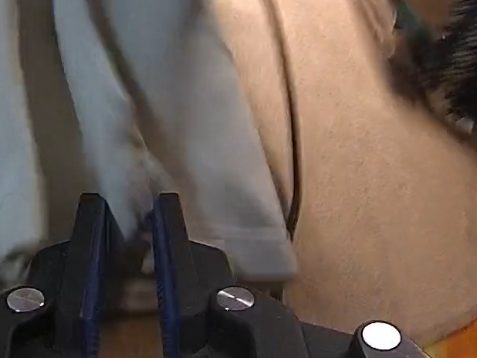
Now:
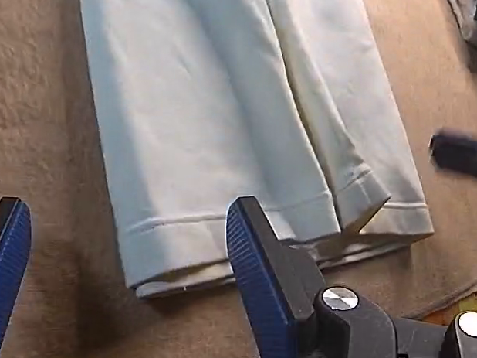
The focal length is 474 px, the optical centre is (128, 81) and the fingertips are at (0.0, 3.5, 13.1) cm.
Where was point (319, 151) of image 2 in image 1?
[63, 137]
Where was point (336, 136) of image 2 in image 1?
[107, 127]
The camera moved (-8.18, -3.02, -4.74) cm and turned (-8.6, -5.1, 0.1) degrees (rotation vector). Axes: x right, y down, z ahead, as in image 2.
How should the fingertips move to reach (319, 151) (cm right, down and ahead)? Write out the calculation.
Match in image 1: (63, 137)
Lens distortion: noticeable, but triangulation still works here
Corrected for the turn = (63, 137) rotated by (8.6, 5.1, -0.1) degrees = (106, 65)
Parallax in x = 106 - 319 = -213 px
Pixels from centre = 106 - 128 = -22 px
Depth = (focal length · move right - pixels from centre · move ahead) / parallax = (474 · (-8.18) - (-22) · (-4.74)) / (-213) = (-3877.32 - 104.28) / (-213) = -3981.6 / (-213) = 18.7 cm
Right of the camera ≈ 8.1 cm
Down from the camera ≈ 2.9 cm
From the fingertips = (right, down, depth) - fingertips = (8.1, 2.9, 18.7) - (0.0, 3.5, 13.1) = (8.1, -0.6, 5.6) cm
Between the fingers? no
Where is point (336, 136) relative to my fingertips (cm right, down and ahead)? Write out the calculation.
Match in image 1: (107, 127)
Lens distortion: too large to triangulate
Depth ≈ 18.4 cm
Right of the camera ≈ 8.8 cm
Down from the camera ≈ 2.3 cm
From the fingertips = (right, down, depth) - fingertips = (8.8, 2.3, 18.4) - (0.0, 3.5, 13.1) = (8.8, -1.2, 5.3) cm
Between the fingers? no
